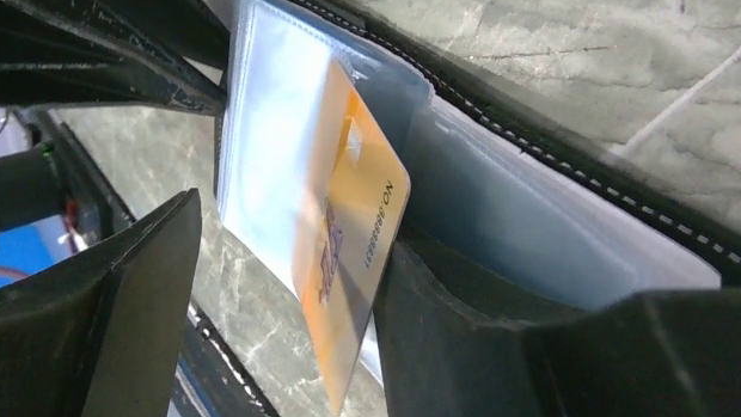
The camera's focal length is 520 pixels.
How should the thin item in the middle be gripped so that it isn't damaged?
Gently, without bending it
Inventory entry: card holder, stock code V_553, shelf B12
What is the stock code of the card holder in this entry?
V_553
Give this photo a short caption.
Gripper holding an orange card at a clear sleeve
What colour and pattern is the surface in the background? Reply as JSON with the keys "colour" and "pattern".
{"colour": "grey", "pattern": "marbled, with veins"}
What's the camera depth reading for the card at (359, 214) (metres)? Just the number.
0.125
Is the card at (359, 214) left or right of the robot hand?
right
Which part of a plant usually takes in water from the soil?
The roots
